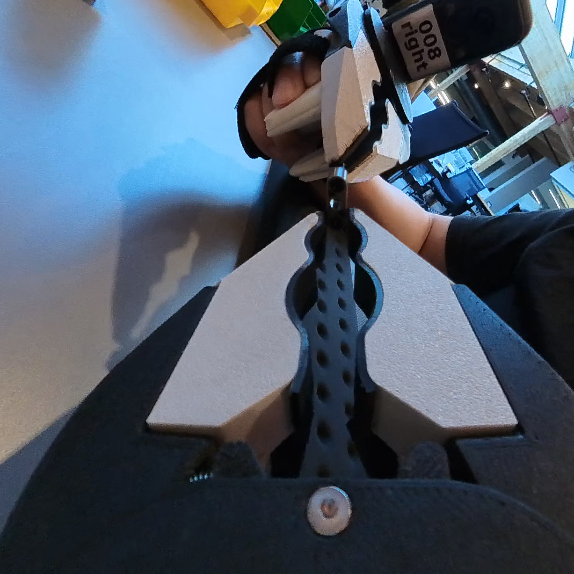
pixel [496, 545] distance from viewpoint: 5 centimeters
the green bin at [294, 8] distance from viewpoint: 75 centimeters
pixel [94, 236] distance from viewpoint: 18 centimeters
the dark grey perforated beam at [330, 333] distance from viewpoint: 25 centimeters
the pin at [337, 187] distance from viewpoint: 14 centimeters
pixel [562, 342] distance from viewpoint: 28 centimeters
